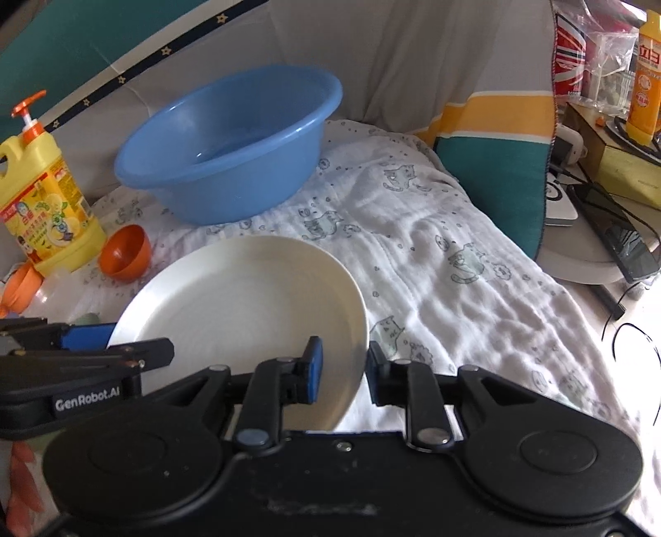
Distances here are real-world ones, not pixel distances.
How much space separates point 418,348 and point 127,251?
0.316 m

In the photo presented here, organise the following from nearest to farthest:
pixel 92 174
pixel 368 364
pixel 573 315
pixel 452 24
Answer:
pixel 368 364 < pixel 573 315 < pixel 452 24 < pixel 92 174

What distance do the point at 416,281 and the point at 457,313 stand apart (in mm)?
40

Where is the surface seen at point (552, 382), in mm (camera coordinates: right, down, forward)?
(132, 69, 151)

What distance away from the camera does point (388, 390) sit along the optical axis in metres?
0.098

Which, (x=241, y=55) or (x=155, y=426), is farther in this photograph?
(x=241, y=55)

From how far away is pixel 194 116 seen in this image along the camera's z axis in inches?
14.59

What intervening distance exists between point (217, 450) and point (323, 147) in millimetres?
392

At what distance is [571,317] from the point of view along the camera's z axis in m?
0.177

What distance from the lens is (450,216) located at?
266mm

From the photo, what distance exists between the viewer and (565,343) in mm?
165

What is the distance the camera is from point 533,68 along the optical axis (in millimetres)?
229

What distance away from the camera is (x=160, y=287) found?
195mm

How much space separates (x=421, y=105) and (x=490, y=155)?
15.5 centimetres

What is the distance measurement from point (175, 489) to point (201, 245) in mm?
286

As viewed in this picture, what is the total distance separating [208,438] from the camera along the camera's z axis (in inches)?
2.03

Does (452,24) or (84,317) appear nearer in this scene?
(84,317)

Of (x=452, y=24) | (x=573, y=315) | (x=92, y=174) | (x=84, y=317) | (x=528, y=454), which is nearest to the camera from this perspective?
(x=528, y=454)

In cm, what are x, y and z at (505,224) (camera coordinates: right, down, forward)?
(19.0, -5.6, 31.9)

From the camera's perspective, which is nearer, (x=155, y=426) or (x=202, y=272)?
(x=155, y=426)

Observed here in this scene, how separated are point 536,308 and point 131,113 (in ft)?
1.920

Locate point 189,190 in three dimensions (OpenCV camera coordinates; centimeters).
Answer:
(-13.6, -7.3, 24.4)

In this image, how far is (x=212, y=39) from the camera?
31.1cm
